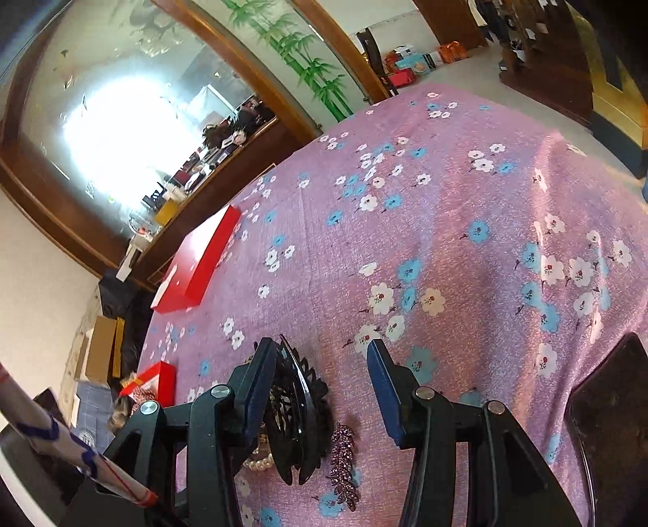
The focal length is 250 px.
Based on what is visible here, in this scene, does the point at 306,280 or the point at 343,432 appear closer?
the point at 343,432

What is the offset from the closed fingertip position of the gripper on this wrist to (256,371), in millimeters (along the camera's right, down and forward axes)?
(-26, -1, -38)

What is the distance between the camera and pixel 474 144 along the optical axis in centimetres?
22.5

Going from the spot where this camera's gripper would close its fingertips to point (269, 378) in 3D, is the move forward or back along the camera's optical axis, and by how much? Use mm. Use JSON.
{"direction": "back", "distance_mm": 34}

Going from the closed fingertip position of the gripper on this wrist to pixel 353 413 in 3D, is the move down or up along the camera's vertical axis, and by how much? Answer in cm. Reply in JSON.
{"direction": "down", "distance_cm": 6.1}

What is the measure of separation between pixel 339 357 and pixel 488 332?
11.8cm

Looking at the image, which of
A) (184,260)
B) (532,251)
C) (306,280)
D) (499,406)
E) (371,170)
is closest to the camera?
(499,406)

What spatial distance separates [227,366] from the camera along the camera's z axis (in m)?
0.278

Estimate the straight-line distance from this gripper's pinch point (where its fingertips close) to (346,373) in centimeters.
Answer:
7.0

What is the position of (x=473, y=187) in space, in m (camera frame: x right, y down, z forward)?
(0.152, -0.092, 0.200)

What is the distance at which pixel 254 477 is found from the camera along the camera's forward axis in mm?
170

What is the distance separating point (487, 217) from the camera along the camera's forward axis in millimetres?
175

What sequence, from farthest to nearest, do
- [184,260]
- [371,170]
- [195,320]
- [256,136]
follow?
1. [256,136]
2. [184,260]
3. [195,320]
4. [371,170]

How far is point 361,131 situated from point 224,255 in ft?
1.187

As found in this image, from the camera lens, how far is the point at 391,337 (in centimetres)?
17.9

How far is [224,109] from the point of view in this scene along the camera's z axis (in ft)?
2.194

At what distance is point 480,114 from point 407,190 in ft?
0.632

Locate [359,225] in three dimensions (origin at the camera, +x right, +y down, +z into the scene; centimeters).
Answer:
(4.4, -6.1, 27.1)

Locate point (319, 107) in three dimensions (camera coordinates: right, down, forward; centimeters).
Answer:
(0.0, -58.0, 69.2)

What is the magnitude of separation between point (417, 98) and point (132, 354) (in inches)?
55.95

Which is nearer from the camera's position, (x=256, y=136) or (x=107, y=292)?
(x=256, y=136)

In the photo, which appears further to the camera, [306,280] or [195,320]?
[195,320]

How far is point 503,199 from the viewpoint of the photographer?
16.9 centimetres

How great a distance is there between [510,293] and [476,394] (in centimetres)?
7.0

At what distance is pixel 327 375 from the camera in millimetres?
194

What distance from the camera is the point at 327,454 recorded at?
0.498ft

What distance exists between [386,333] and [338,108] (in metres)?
0.807
